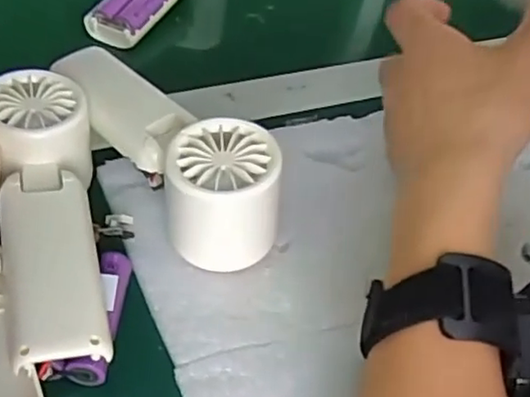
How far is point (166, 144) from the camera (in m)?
0.308
